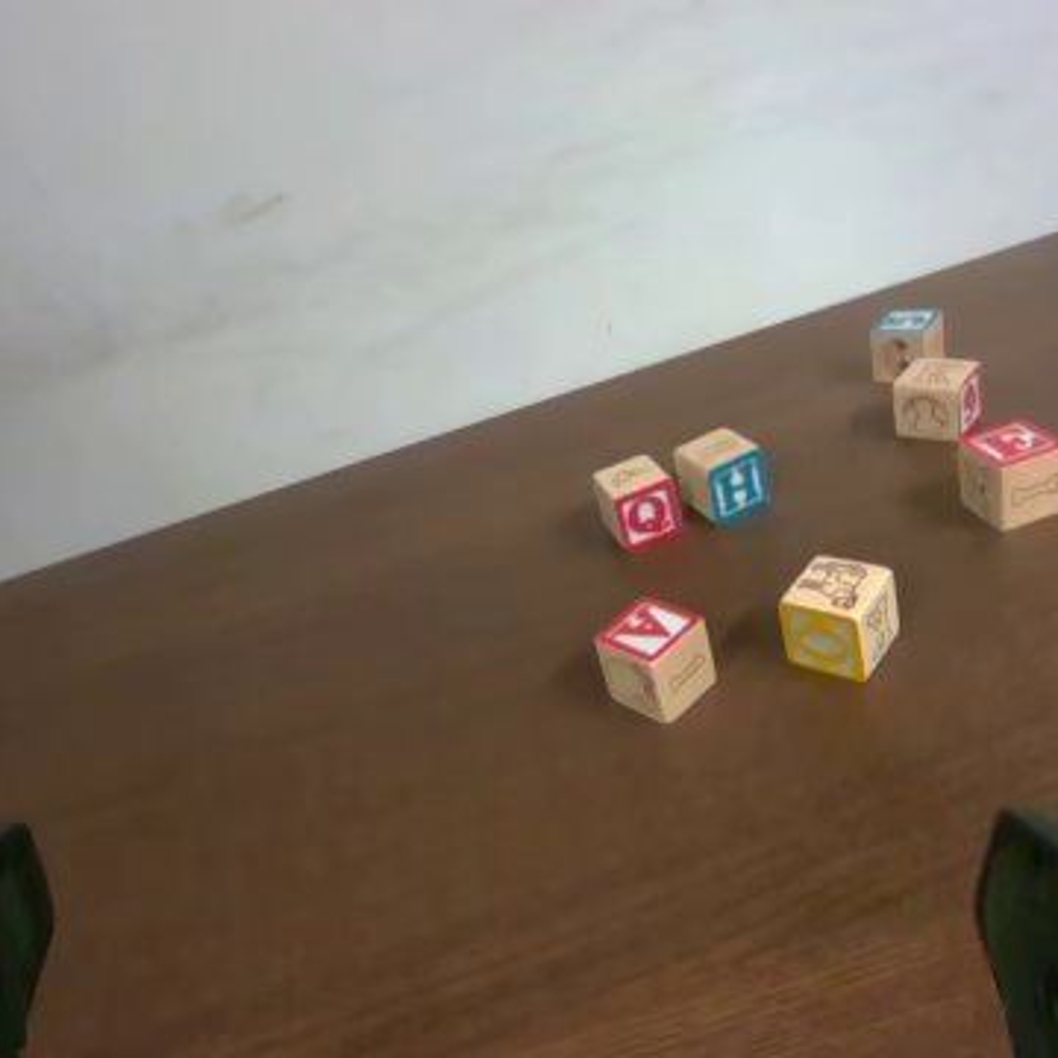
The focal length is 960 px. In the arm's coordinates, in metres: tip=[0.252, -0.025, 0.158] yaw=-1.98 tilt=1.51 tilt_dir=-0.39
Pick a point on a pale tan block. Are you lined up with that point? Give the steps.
Pale tan block: pixel (650, 648)
Where the gripper would land, going straight down: below the image
Offset right in the image ≈ 0.012 m
Offset up in the image ≈ 0.209 m
Image right, in the arm's axes = (cos(yaw), sin(yaw)) = (cos(-1.98), sin(-1.98)) = (-0.398, -0.917)
Image up, in the arm's axes = (-sin(yaw), cos(yaw)) = (0.917, -0.398)
Move = offset right × image right + offset up × image up = 0.012 × (-0.398, -0.917) + 0.209 × (0.917, -0.398) = (0.187, -0.094) m
Goal = tip + move = (0.252, -0.025) + (0.187, -0.094) = (0.439, -0.119) m
Length of the move = √(0.187² + (-0.094)²) = 0.209 m
Lined up (within 0.02 m)? 0.209 ≥ 0.02, so no
